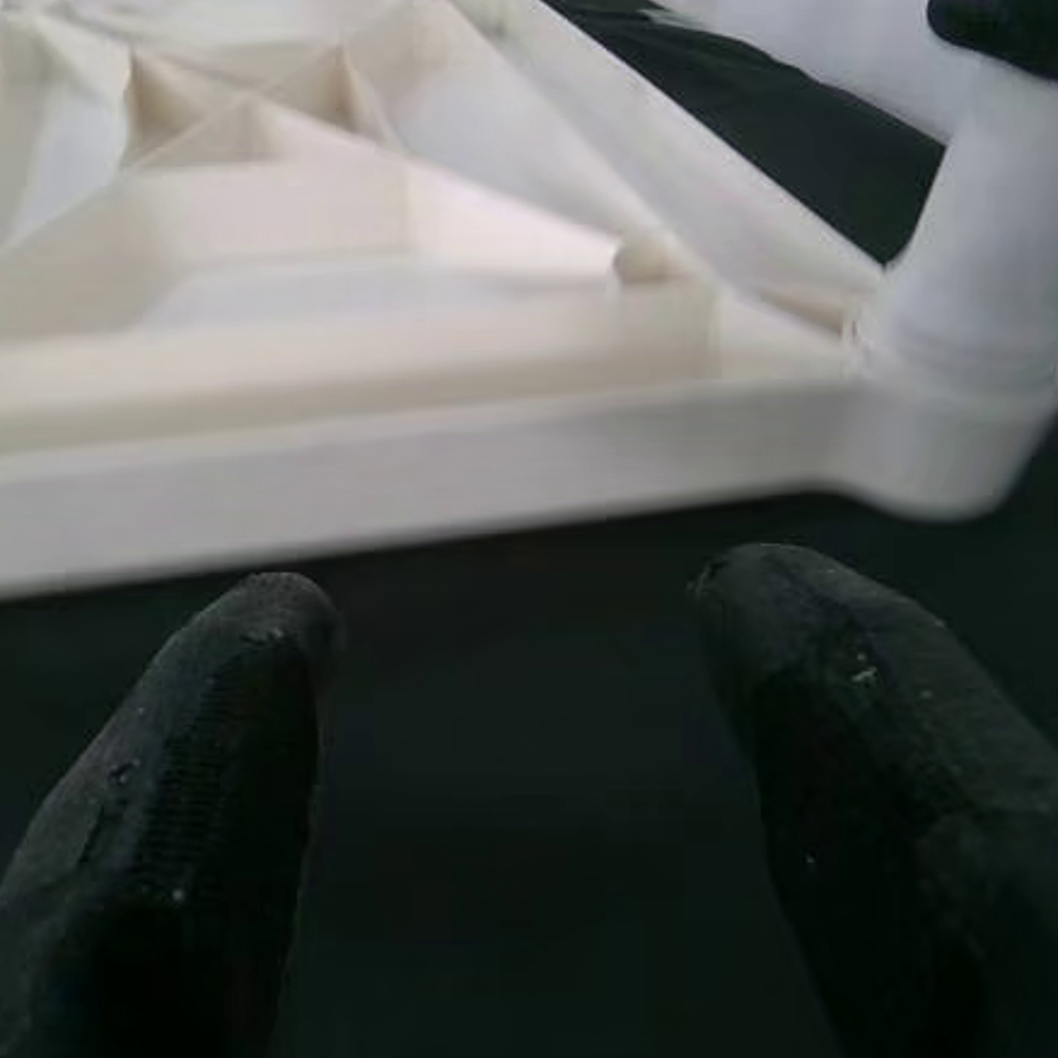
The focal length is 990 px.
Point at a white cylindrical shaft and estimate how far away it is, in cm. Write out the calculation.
Location: (969, 315)
Endpoints: (949, 390), (1049, 82)
Size in pixels = sqrt((1049 - 949)**2 + (390 - 82)**2) = 324 px
Real size ~ 6.9 cm
Depth = focal length * real size / size in pixels = 990 * 6.9 / 324 = 21.1 cm
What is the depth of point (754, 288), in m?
0.276
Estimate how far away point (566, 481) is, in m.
0.231
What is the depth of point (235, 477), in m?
0.214
